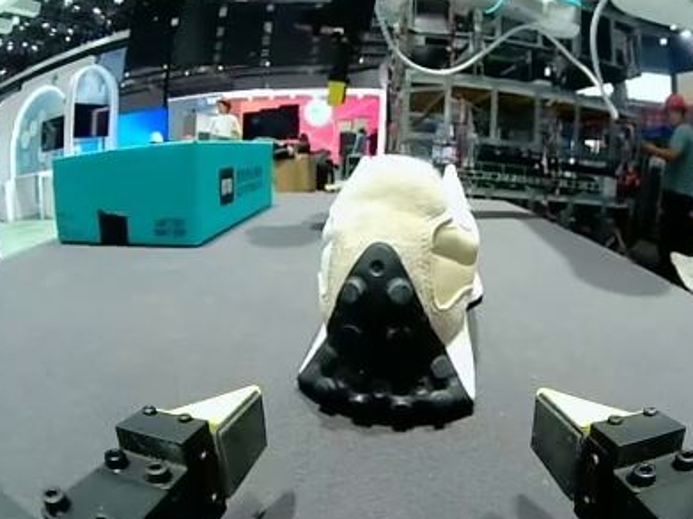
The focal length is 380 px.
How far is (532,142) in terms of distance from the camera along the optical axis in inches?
91.03

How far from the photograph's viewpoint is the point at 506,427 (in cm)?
15.6

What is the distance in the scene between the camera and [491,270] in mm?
396

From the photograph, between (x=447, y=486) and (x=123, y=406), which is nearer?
(x=447, y=486)

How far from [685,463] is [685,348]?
0.807 ft

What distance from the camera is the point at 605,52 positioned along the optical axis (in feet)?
6.339

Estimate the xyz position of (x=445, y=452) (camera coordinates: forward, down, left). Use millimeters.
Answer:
(144, 85, -40)

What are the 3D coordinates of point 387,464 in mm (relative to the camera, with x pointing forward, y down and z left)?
(141, 86, -14)

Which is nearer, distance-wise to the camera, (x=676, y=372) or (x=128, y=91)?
(x=676, y=372)

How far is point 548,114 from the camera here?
225.2 centimetres

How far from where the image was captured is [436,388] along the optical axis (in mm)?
160

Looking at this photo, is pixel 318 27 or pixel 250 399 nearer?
pixel 250 399

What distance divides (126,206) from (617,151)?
297.1 cm

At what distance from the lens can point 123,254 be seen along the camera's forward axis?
17.68 inches

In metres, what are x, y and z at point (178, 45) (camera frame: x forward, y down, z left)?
(4.917, -3.377, 2.890)

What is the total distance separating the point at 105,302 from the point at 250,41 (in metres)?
5.828

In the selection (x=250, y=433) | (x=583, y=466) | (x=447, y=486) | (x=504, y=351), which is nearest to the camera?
(x=583, y=466)

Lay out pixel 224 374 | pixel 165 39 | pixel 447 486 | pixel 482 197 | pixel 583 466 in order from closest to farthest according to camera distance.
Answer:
pixel 583 466
pixel 447 486
pixel 224 374
pixel 482 197
pixel 165 39

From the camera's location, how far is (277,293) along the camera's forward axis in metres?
0.334

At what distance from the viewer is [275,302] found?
1.031 ft

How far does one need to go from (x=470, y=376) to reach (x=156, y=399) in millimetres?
169

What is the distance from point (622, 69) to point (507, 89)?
3.169 ft

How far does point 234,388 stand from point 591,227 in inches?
119.87
